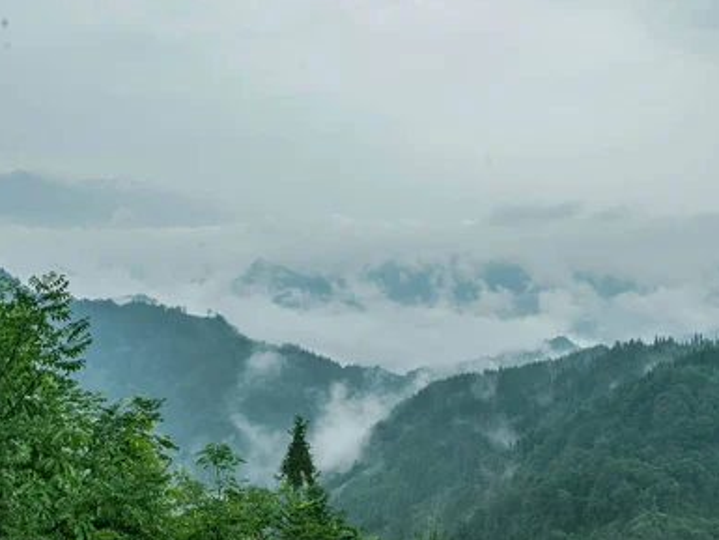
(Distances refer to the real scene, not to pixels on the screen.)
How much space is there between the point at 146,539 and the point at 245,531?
6.67 ft

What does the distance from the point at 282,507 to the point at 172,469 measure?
628cm

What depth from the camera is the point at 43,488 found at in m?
13.6

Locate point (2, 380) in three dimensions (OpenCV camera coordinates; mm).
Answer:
(-5853, 1807, 13074)

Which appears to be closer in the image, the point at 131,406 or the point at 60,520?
the point at 60,520

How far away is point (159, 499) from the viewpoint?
16.9 metres

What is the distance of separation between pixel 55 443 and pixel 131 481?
1.79 m

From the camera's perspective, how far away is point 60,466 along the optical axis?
46.9 feet

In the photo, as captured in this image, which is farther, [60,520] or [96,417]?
[96,417]

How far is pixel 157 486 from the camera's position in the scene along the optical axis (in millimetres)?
15994

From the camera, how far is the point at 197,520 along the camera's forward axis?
1715cm

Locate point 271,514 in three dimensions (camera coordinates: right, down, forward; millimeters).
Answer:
(-1917, 5342, 17376)

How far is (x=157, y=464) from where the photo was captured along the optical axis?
20.5m

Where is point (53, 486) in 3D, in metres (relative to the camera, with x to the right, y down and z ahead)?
(-5.68, 4.02, 14.77)

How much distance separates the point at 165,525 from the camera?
647 inches

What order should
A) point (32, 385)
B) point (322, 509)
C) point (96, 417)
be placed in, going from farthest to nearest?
1. point (322, 509)
2. point (96, 417)
3. point (32, 385)

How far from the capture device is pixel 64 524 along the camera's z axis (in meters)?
14.3

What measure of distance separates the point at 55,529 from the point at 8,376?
118 inches

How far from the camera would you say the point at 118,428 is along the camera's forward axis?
16780mm

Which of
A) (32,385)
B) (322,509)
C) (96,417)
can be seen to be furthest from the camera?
(322,509)

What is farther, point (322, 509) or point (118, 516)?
point (322, 509)

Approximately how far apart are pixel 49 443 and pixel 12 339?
91.0 inches

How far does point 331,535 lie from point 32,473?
243 inches
